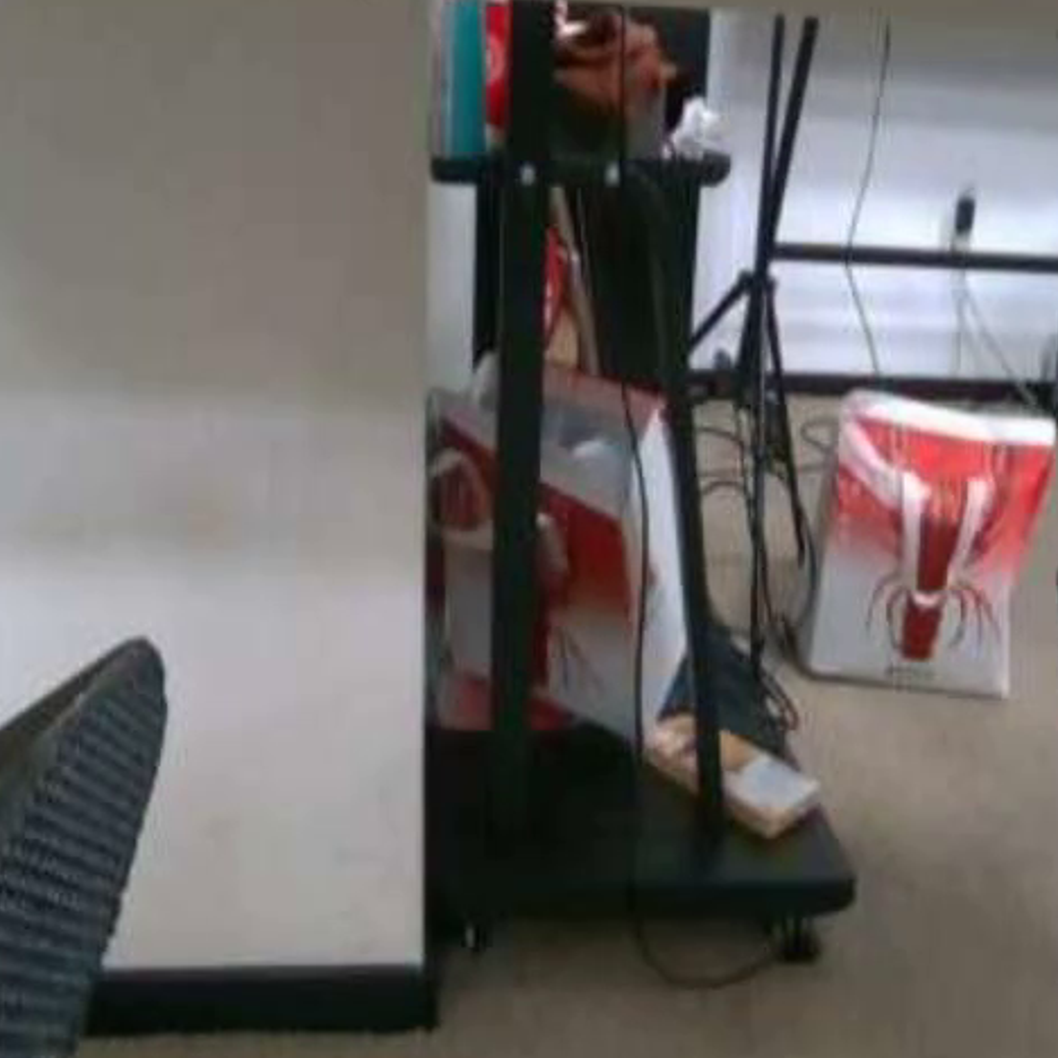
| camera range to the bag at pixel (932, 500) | 150 centimeters |
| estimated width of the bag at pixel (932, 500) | 27 centimeters |
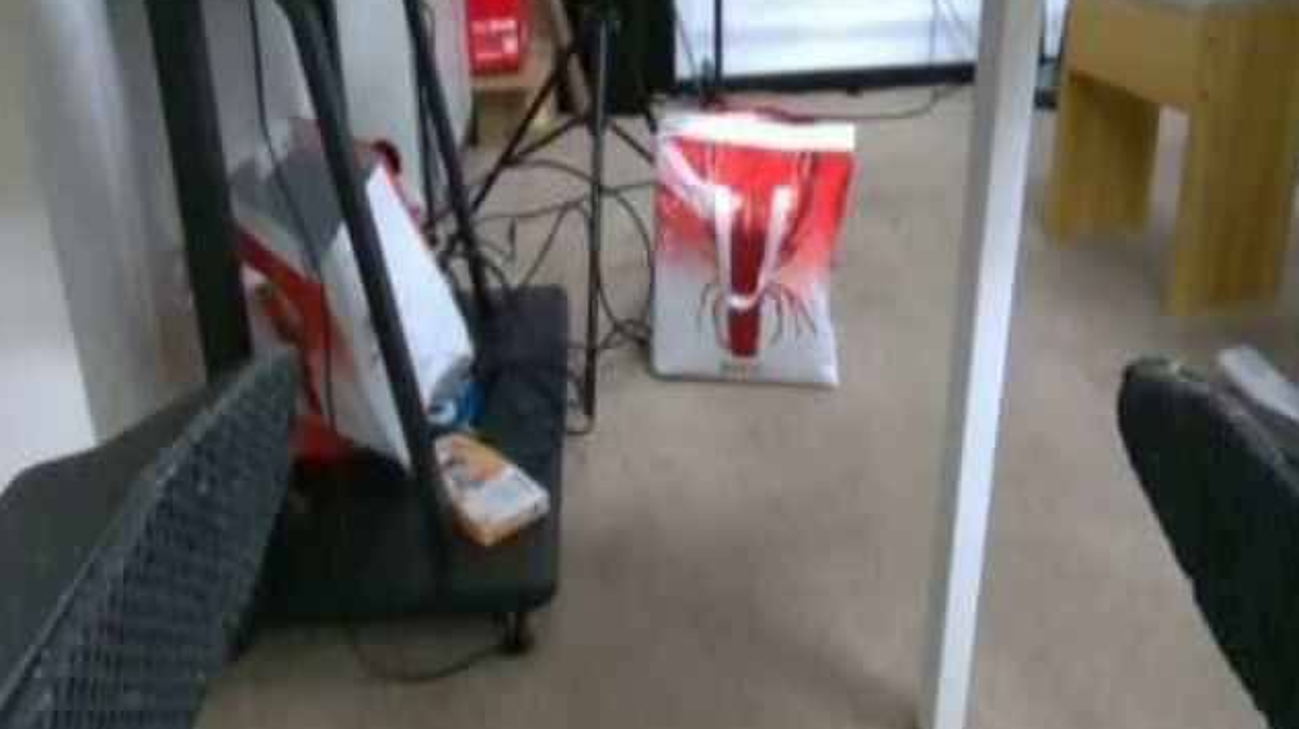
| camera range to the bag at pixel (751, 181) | 147 centimeters |
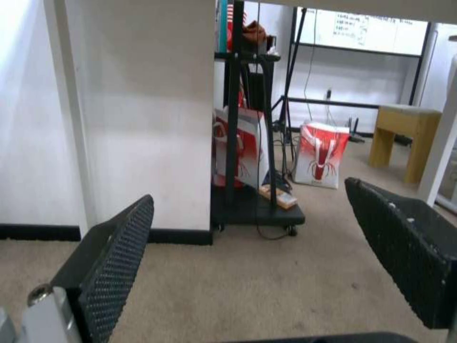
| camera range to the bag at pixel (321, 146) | 145 centimeters |
